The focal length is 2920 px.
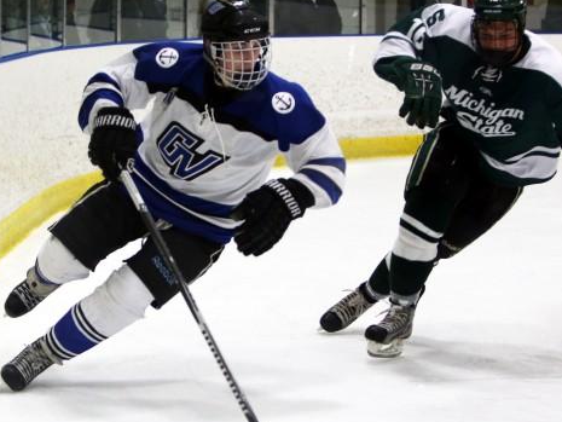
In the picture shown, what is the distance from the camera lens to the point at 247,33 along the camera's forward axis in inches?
279

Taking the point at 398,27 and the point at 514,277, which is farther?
the point at 514,277

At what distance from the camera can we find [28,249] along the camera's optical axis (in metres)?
12.0

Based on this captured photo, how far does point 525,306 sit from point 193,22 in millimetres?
8670

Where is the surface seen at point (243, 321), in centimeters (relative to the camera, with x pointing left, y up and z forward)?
(12, -36, 964)

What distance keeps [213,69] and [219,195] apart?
1.24 feet

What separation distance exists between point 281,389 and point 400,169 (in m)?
10.2

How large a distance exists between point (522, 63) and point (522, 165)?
412 mm

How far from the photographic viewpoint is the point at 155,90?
771 centimetres

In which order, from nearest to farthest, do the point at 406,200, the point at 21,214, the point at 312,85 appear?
the point at 406,200 → the point at 21,214 → the point at 312,85

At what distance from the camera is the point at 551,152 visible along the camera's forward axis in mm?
8626

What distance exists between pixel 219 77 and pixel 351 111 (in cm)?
1184

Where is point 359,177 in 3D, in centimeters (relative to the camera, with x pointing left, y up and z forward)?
(-46, 20, 1722)

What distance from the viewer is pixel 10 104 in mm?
12358

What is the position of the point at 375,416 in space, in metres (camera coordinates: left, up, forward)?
(-0.24, -0.52, 7.35)

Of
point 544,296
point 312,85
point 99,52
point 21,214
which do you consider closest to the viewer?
point 544,296

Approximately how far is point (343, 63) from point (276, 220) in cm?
1230

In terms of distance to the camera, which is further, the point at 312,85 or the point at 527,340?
the point at 312,85

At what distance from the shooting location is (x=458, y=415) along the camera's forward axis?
7396mm

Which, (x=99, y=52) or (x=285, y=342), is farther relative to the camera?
(x=99, y=52)

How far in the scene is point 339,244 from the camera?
41.4 ft

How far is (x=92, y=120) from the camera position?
292 inches

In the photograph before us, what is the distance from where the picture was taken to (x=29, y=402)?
7.45 m
